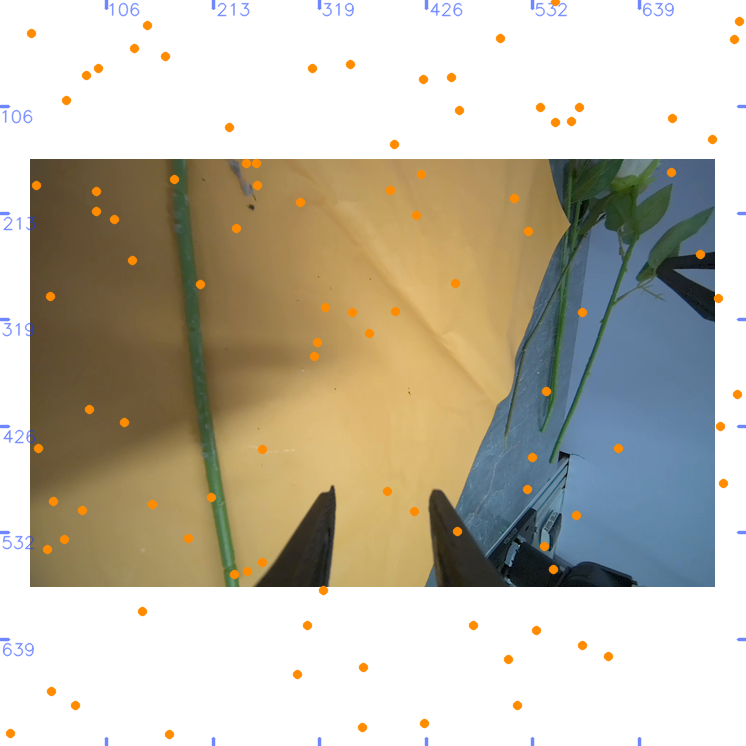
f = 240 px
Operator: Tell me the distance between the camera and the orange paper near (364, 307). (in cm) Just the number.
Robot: 15.9
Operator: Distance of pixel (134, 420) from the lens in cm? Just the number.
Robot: 9.9
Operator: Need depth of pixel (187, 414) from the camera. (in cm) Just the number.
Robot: 11.0
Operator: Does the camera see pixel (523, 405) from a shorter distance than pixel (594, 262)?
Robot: yes
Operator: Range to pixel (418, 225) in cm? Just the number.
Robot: 17.8
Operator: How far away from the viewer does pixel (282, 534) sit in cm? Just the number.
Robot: 14.7
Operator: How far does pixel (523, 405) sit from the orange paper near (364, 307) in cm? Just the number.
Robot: 31.0
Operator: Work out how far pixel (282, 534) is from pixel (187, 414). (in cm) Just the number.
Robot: 8.8
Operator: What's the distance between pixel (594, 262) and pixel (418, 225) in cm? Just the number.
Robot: 47.9
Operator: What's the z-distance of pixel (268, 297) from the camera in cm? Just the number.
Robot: 12.3
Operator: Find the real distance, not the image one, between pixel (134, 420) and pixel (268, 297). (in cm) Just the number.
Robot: 7.4
